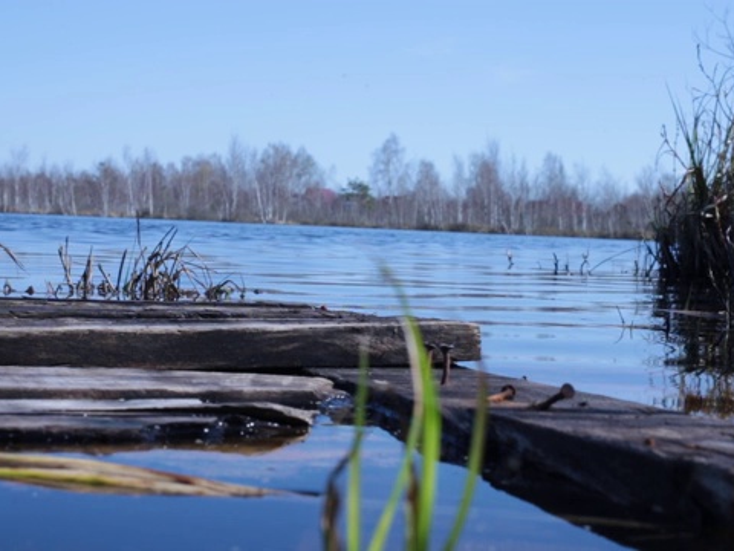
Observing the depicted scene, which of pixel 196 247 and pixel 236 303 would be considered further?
pixel 196 247

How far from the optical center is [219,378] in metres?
3.52

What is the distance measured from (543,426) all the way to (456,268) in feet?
50.3

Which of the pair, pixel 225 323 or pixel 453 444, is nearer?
pixel 453 444

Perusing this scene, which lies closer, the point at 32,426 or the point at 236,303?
the point at 32,426

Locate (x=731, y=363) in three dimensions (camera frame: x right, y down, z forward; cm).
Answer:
(155, 37, 520)

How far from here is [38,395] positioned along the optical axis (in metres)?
3.13

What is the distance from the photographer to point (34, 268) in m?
13.5

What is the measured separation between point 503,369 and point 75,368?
199cm

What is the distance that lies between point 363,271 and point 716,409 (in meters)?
11.8

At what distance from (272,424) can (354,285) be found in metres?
8.71

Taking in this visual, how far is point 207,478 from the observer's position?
2479 millimetres

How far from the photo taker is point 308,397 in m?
3.46

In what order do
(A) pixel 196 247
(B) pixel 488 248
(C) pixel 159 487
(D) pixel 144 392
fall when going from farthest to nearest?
(B) pixel 488 248 > (A) pixel 196 247 > (D) pixel 144 392 > (C) pixel 159 487

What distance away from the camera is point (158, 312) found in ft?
15.4

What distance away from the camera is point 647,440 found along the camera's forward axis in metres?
2.38

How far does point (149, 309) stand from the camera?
485cm

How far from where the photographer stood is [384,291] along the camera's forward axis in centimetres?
1091

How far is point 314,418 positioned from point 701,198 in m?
6.92

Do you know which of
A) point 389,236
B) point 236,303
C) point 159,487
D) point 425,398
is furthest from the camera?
point 389,236

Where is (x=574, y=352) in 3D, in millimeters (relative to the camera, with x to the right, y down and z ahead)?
(1004, 374, 5929)

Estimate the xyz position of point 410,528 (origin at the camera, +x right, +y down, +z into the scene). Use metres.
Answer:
(0.04, 0.23, 1.10)

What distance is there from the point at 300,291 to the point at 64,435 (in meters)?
7.88
